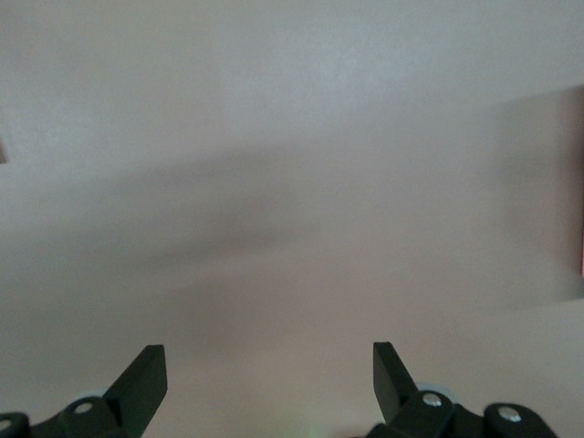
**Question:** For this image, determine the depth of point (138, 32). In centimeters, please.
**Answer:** approx. 44 cm

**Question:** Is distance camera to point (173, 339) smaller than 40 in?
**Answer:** yes

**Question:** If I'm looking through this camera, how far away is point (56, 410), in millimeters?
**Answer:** approx. 611 mm

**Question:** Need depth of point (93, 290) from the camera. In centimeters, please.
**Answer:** approx. 55 cm

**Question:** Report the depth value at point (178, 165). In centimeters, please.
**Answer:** approx. 50 cm

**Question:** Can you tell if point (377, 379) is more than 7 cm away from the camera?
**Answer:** yes

